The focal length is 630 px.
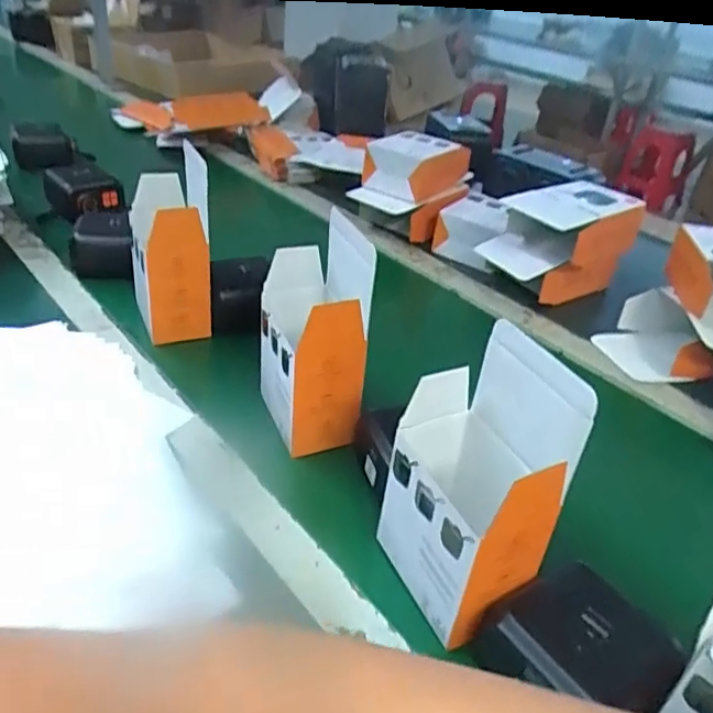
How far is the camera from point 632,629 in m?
0.392

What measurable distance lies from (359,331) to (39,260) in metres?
0.528

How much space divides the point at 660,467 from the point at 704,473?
53mm

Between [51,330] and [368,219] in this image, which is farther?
[368,219]

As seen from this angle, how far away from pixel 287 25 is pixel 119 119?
3.276 feet

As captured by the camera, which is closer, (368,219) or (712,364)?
(712,364)

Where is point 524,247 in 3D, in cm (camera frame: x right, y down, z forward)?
(21.6, -14.1, 81.6)

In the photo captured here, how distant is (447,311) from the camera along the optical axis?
3.261ft

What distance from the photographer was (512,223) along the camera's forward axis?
82.1 cm

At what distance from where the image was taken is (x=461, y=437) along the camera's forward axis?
45.9 centimetres

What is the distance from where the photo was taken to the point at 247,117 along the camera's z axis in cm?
121.2

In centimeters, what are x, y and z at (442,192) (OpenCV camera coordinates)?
(12.8, -24.4, 94.2)

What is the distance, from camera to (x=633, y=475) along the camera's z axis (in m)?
0.870

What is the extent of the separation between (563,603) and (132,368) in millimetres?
435

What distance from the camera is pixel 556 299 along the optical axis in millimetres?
809

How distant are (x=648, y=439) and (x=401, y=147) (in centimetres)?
52.6

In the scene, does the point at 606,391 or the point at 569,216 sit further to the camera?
the point at 606,391

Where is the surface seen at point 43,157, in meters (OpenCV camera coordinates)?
(-0.527, -0.334, 1.069)

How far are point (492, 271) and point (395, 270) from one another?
0.144 m

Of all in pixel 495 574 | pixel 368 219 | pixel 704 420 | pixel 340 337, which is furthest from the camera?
pixel 368 219

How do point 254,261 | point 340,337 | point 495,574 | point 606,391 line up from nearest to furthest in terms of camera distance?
point 495,574 → point 340,337 → point 254,261 → point 606,391

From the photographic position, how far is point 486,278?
0.874 meters

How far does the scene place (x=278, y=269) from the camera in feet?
1.803
